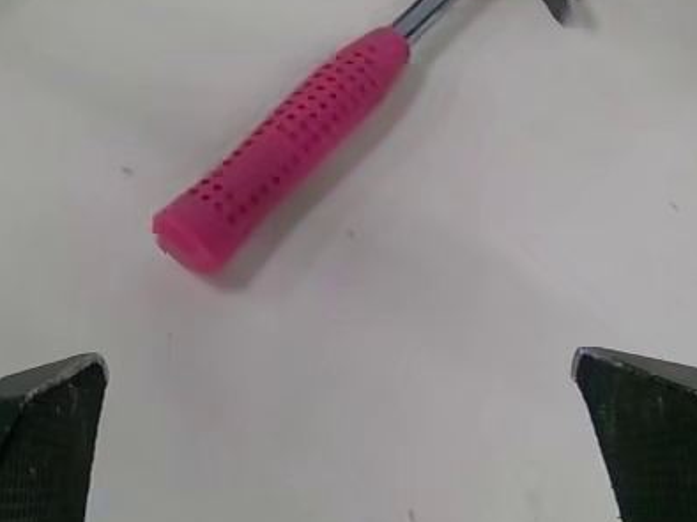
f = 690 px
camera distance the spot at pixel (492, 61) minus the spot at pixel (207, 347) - 56 mm.
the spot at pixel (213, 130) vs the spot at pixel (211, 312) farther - The spot at pixel (213, 130).
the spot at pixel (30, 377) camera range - 81 mm.
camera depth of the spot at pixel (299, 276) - 186 mm.
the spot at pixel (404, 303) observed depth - 184 mm.
